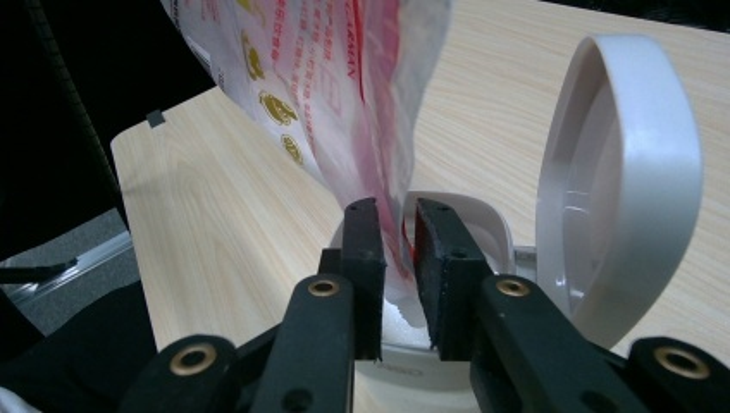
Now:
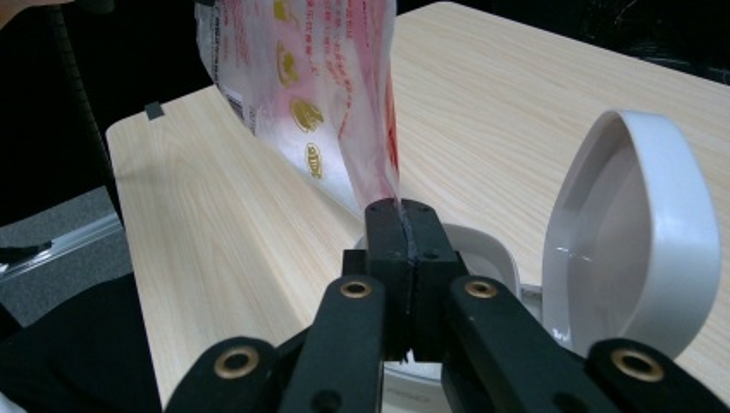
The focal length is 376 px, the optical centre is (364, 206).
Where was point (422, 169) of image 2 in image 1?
[421, 151]
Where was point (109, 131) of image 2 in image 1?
[113, 143]
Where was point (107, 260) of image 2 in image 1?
[130, 273]
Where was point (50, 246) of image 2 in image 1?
[76, 263]
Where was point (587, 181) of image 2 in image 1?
[574, 129]
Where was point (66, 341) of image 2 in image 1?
[83, 348]
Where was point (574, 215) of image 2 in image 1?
[565, 168]
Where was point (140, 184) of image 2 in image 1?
[144, 192]
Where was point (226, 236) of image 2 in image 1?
[228, 233]
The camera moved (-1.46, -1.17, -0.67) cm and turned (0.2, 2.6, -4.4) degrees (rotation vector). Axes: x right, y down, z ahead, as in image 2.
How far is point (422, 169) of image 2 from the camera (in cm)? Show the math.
Match in image 1: (421, 151)
Lens distortion: small
Without the rotation = (421, 151) rotated by (-0.2, -2.6, 4.4) degrees = (408, 157)
Parallax in x = 408 − 422 = -14 px
Pixels from centre = 408 − 364 = 44 px
Depth = (focal length × move right − pixels from centre × move ahead) / parallax = (376 × (-1.46) − 44 × (-0.67)) / (-14) = (-548.96 − (-29.48)) / (-14) = -519.48 / (-14) = 37.1 cm
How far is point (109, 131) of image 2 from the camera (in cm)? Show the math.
Match in image 1: (113, 143)
Lens distortion: small
Without the rotation = (113, 143) rotated by (-0.2, -2.6, 4.4) degrees = (94, 122)
Parallax in x = 94 − 109 = -15 px
Pixels from centre = 94 − 364 = -270 px
Depth = (focal length × move right − pixels from centre × move ahead) / parallax = (376 × (-1.46) − (-270) × (-0.67)) / (-15) = (-548.96 − 180.9) / (-15) = -729.86 / (-15) = 48.7 cm
